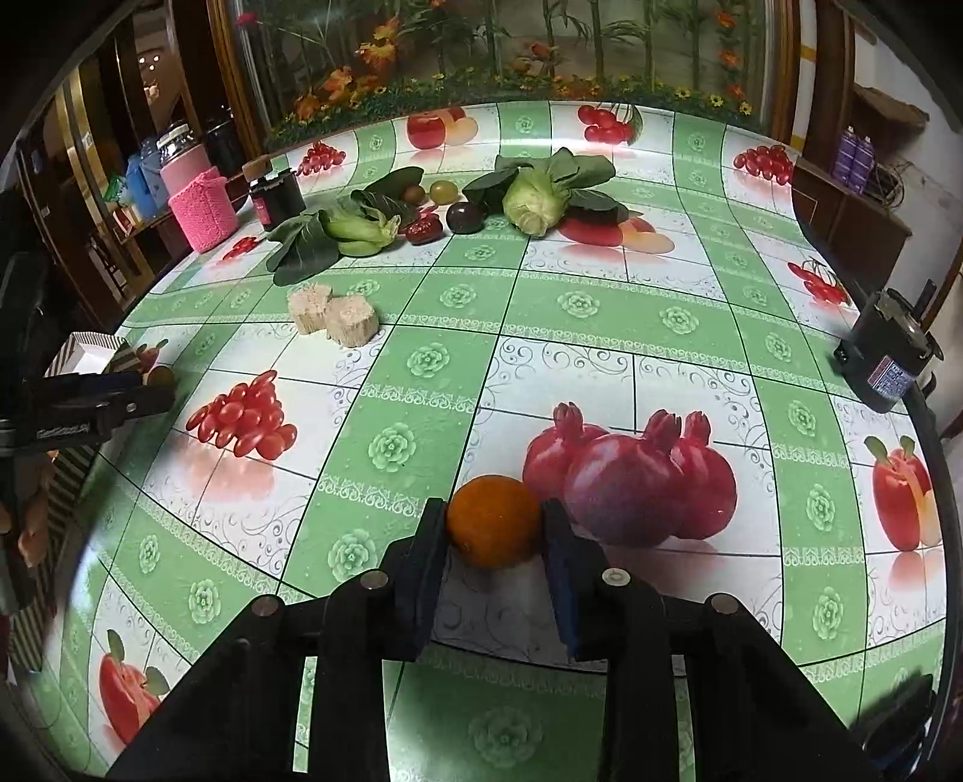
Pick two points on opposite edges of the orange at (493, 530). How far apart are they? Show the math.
Physical size ≈ 2.9 cm
Opposite edges: (493, 474), (493, 568)
Size in pixels = 568 − 474 = 94 px
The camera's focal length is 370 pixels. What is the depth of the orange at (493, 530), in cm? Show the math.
Depth = focal length × physical size ÷ size in pixels = 370 × 2.9 ÷ 94 = 11.4 cm
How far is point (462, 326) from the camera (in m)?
0.191
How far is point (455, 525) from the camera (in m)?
0.106
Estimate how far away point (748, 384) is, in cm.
15.5
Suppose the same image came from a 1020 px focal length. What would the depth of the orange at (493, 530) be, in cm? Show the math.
Depth = focal length × physical size ÷ size in pixels = 1020 × 2.9 ÷ 94 = 31.5 cm
